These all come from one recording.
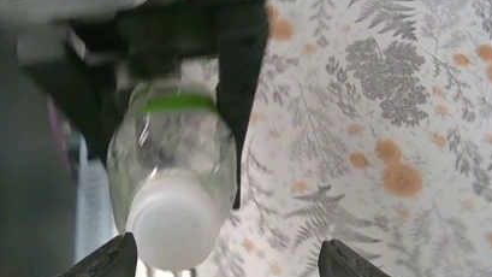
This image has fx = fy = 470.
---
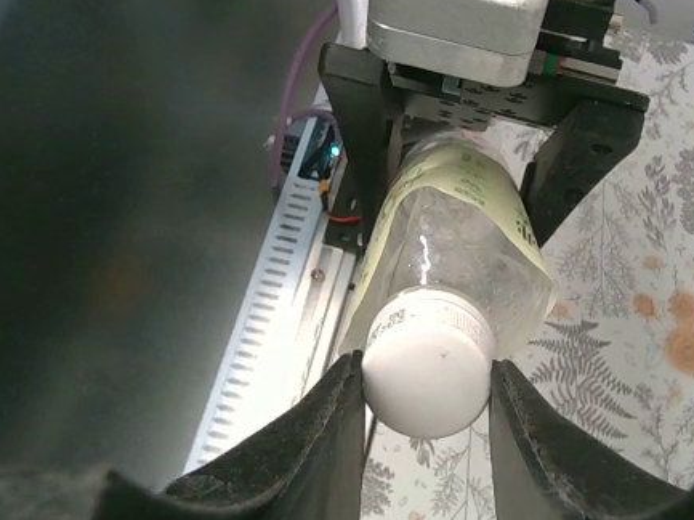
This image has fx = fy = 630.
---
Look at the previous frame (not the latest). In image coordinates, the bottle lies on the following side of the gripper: left.
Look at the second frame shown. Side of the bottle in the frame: right.
